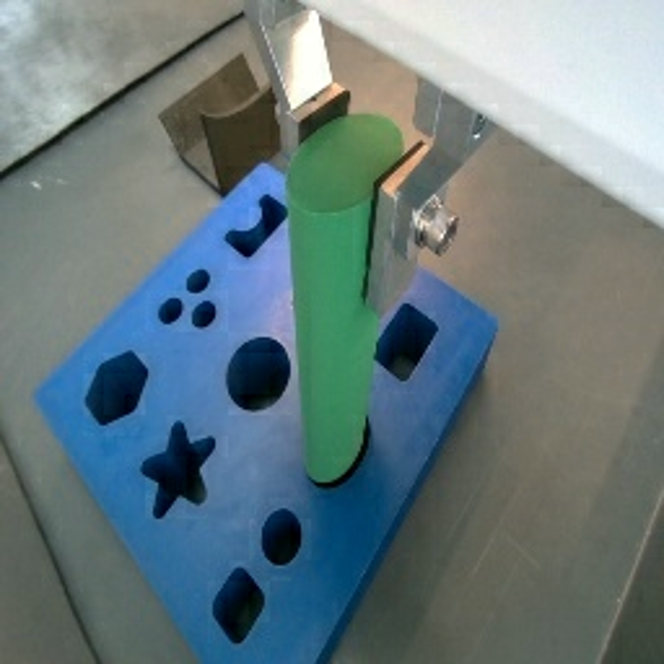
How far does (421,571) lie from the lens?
256 millimetres

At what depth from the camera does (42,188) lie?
46.2 cm

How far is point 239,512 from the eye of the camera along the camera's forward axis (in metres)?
0.232

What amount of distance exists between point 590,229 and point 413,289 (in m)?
0.202

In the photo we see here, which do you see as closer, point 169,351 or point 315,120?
point 315,120

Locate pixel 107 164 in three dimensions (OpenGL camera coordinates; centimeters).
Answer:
(-25.3, 14.9, -47.1)

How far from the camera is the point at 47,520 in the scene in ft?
0.949

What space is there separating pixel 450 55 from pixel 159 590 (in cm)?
22.9

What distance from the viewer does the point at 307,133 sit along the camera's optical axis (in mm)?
136

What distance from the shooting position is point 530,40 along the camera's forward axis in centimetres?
6.8

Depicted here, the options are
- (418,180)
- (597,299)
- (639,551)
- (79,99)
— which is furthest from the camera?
(79,99)

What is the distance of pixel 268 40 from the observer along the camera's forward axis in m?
0.121

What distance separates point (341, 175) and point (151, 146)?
432mm

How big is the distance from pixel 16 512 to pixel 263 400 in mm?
179

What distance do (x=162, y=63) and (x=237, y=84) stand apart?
14.9 centimetres

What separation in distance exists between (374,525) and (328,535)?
1.02 inches

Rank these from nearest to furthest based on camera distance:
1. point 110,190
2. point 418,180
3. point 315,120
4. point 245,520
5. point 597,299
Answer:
1. point 418,180
2. point 315,120
3. point 245,520
4. point 597,299
5. point 110,190

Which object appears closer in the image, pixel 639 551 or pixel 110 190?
pixel 639 551

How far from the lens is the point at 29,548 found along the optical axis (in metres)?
0.268

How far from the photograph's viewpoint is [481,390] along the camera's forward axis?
308 mm

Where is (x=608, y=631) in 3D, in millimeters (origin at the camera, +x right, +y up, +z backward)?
(166, -130, -235)

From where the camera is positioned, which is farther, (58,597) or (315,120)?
(58,597)

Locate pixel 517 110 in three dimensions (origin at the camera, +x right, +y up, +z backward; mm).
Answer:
(35, 30, -72)
